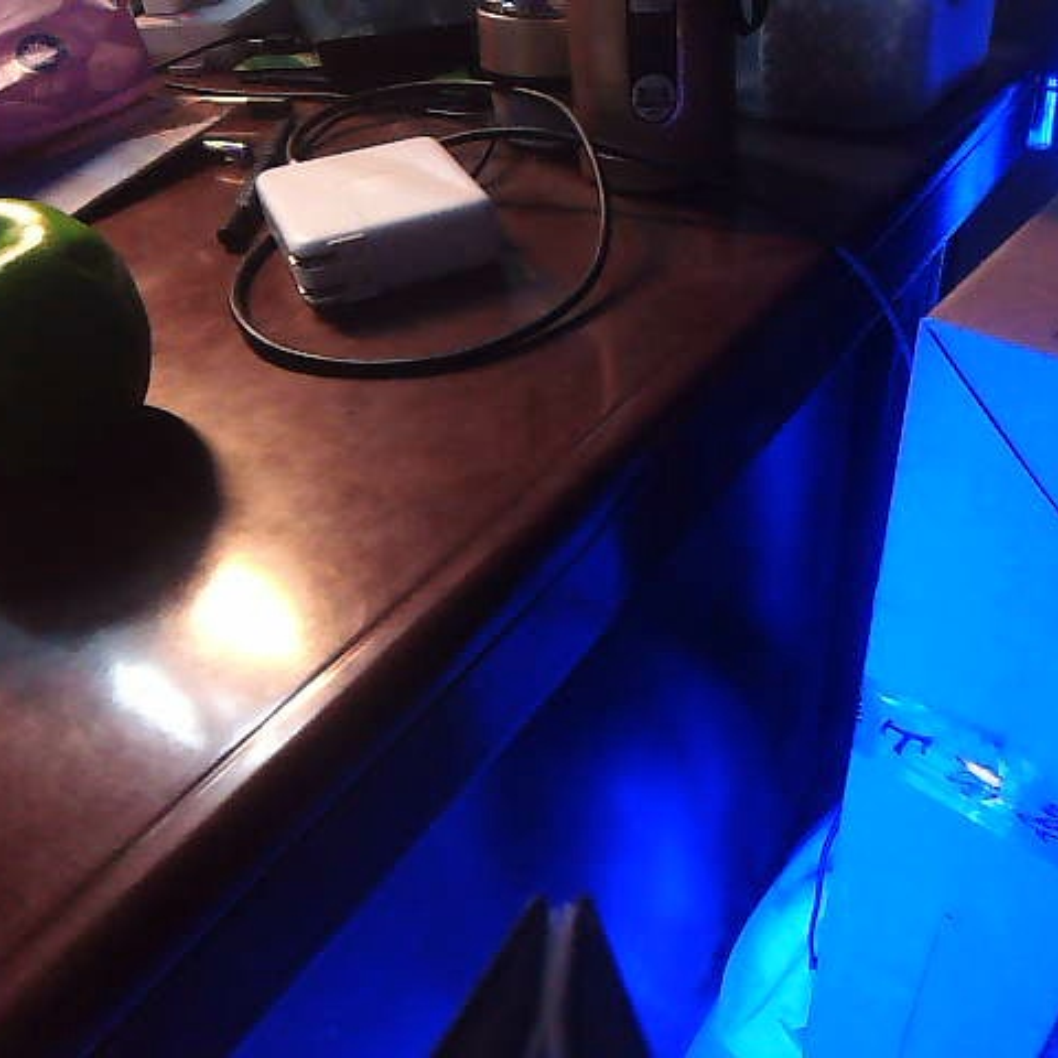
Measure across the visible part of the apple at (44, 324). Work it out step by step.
Physical span ≈ 7.2 cm
Edge pixels: (44, 206), (44, 452)
Span in pixels = 452 - 206 = 246 px
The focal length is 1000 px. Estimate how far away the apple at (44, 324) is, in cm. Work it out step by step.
Depth = focal length · physical span / span in pixels = 1000 · 7.2 / 246 = 29.3 cm
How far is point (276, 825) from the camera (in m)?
0.23
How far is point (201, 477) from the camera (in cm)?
30.7
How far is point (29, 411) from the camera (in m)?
0.28
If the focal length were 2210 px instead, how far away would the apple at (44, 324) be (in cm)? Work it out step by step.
Depth = focal length · physical span / span in pixels = 2210 · 7.2 / 246 = 64.7 cm
